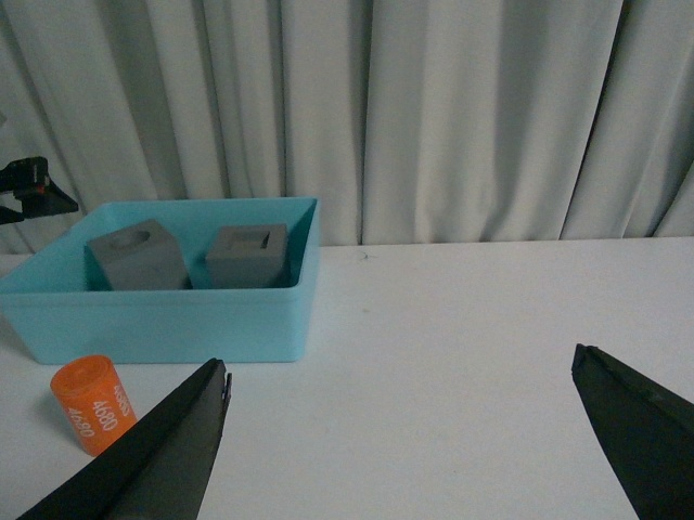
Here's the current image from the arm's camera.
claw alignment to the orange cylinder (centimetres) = 21 left and 19 down
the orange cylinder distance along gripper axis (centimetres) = 17
